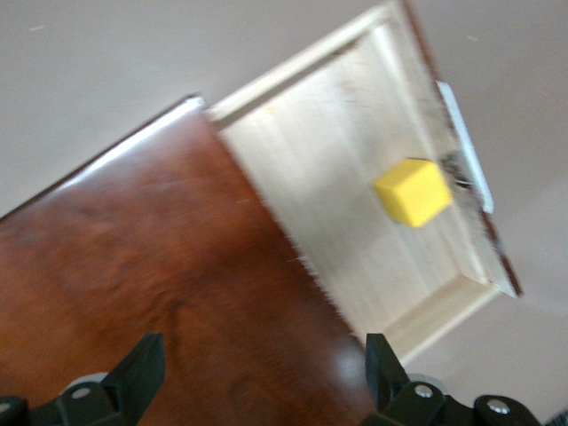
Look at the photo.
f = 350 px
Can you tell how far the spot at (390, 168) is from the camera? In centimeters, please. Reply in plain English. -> The spot at (390, 168) sits 36.9 centimeters from the camera.
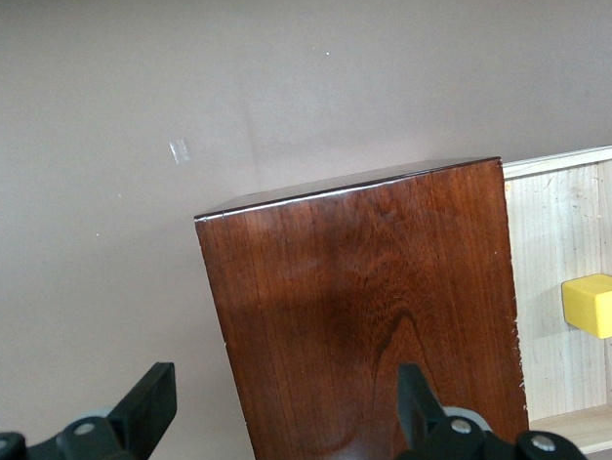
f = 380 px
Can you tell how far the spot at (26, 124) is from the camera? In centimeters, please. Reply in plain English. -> The spot at (26, 124) sits 49.6 centimeters from the camera.
